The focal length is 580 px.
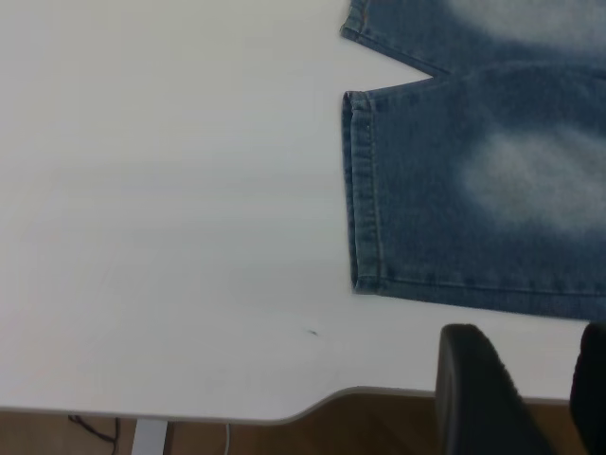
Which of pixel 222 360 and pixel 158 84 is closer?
pixel 222 360

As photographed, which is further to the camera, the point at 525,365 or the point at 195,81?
the point at 195,81

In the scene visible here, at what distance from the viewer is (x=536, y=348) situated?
35.8 cm

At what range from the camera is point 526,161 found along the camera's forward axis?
430 millimetres

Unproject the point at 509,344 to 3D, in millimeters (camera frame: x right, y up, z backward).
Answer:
(123, -68, -359)

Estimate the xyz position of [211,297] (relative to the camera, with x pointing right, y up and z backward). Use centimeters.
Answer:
(-6.4, -4.1, -37.9)

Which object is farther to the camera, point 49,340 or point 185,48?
point 185,48

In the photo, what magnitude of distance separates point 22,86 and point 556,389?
48.8 centimetres

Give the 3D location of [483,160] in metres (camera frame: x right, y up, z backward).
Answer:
(0.128, 0.054, -0.430)

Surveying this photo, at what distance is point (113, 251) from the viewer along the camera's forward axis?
0.398 m

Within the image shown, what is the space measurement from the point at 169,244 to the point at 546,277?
25.3 cm

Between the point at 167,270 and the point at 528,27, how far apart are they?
37.1 centimetres

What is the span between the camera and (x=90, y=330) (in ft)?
1.208

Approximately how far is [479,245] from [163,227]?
0.218 metres

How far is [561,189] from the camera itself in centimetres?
41.7

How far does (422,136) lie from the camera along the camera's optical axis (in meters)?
0.443

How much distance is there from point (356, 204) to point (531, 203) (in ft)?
0.403

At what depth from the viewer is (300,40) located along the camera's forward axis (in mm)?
507

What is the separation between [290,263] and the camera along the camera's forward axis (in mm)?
390

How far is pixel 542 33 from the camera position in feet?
1.653

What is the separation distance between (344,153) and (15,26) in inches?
12.92
